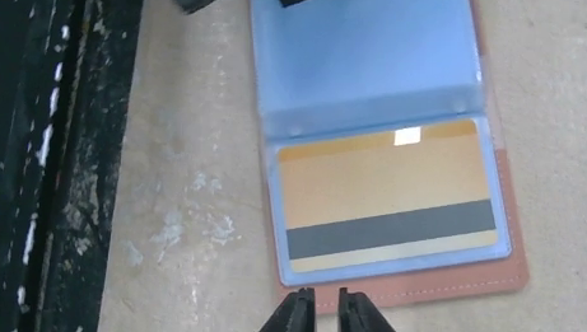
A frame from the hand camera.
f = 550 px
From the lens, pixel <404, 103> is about 23 centimetres away.
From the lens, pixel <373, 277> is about 23 centimetres away.
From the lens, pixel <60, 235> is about 28 centimetres away.
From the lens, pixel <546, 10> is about 24 centimetres away.
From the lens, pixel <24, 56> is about 28 centimetres away.
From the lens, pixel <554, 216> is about 22 centimetres away.
